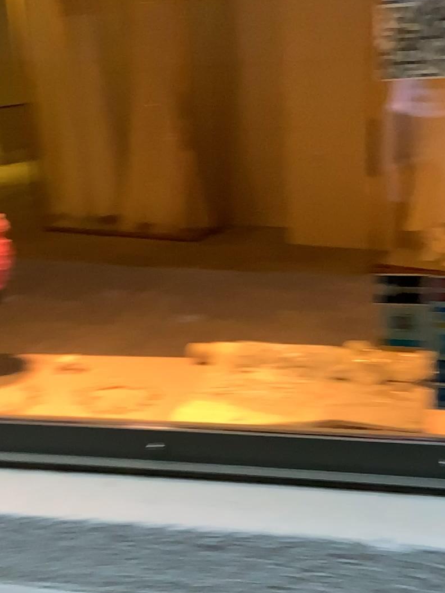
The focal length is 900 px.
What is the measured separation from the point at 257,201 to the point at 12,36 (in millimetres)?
1512

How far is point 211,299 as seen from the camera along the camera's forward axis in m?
4.10

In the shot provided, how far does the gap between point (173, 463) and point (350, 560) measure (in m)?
0.40

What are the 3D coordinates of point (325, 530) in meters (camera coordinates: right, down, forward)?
(0.17, 0.39, 1.50)

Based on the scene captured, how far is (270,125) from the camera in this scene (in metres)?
4.32

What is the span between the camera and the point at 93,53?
4.47 meters

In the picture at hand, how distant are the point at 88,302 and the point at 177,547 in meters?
2.66

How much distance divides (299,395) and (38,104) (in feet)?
10.7

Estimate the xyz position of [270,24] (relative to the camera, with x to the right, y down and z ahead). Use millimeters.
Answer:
(221, -1257, 4194)

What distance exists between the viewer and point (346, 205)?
172 inches

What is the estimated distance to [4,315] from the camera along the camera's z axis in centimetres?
402

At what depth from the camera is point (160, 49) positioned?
172 inches

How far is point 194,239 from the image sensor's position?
456cm

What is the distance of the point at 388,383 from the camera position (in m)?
1.85

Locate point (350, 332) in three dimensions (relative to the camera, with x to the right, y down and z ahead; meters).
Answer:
(0.51, 0.15, 3.63)

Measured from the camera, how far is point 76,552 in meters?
1.61
